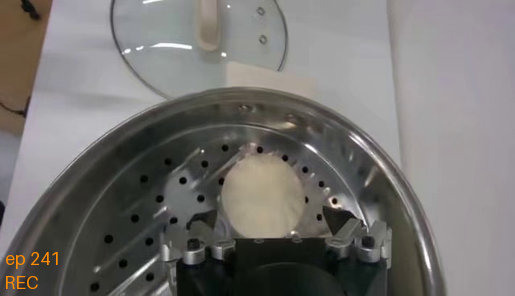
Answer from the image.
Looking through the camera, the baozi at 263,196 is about 22 centimeters away.
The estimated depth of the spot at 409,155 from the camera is 49 centimeters.
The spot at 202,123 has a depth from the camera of 25 centimeters.
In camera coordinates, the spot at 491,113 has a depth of 39 centimeters.
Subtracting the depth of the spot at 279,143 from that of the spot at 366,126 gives 21 centimeters.
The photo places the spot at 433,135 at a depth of 45 centimeters.
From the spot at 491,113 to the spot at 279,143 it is 35 centimeters.
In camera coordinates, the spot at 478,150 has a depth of 39 centimeters.
